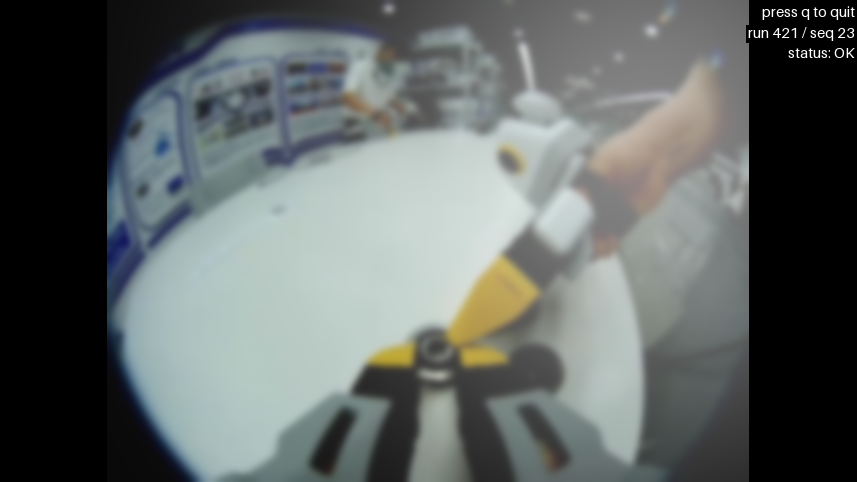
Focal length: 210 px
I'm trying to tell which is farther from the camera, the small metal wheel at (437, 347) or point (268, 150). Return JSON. {"estimate": "point (268, 150)"}
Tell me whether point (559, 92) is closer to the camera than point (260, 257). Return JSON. {"estimate": false}
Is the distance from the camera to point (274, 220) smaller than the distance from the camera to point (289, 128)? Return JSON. {"estimate": true}
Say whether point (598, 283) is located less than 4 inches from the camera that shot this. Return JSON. {"estimate": false}
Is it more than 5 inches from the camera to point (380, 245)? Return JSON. {"estimate": true}
